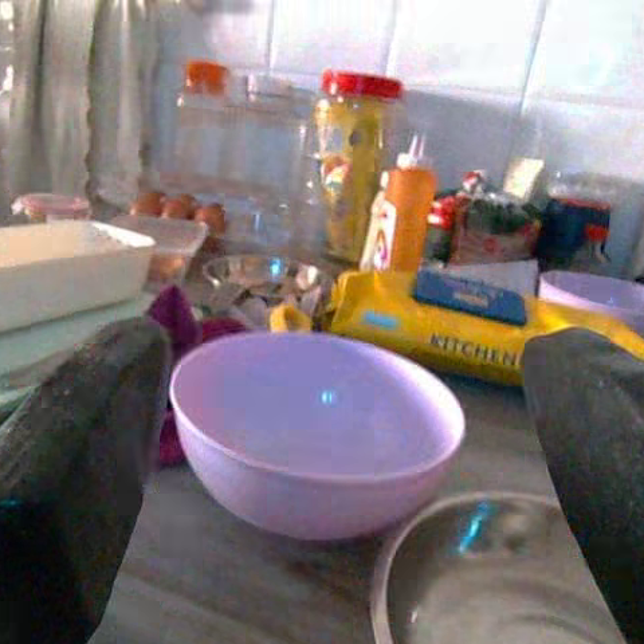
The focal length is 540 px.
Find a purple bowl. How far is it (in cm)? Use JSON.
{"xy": [322, 436], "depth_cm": 29.0}
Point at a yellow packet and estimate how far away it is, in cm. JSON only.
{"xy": [373, 307], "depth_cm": 42.5}
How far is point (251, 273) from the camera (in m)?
0.588
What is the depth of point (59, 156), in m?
0.950
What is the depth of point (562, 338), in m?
0.091
